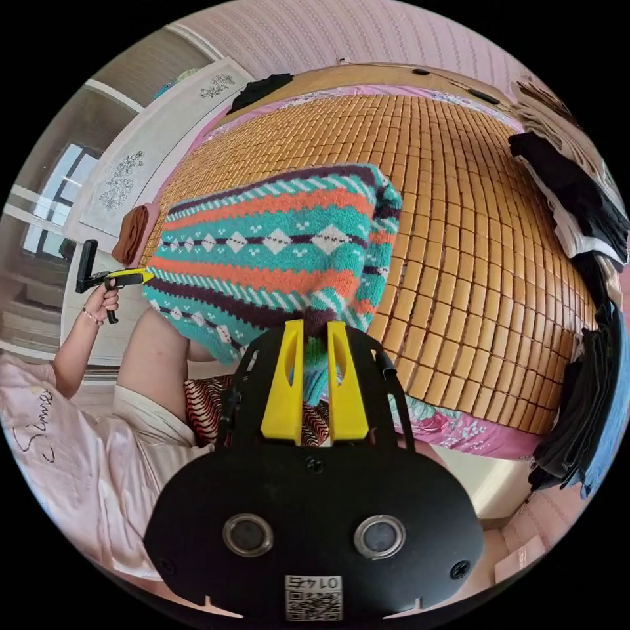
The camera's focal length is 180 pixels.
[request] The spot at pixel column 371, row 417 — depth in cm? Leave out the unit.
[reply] 6.3
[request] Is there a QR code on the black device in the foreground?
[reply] Yes, there is a QR code on a label on the device.
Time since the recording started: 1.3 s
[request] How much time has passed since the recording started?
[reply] 1.3 s have passed since the recording started.
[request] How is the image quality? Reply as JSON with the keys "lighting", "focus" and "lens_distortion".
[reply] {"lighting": "bright indoor light", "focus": "mostly sharp", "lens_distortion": "strong fisheye"}
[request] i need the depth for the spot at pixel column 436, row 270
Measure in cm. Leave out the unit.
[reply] 21.8
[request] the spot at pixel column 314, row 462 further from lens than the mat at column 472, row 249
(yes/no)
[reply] no
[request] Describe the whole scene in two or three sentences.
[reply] A colorful patterned knit item lies on a bed covered with a tan tile mat, while a person in a light top sits at the left holding a black and yellow gripper. Another black and yellow gripper is in the foreground, reaching toward the knit. Dark and light clothes are piled along the right edge of the bed.
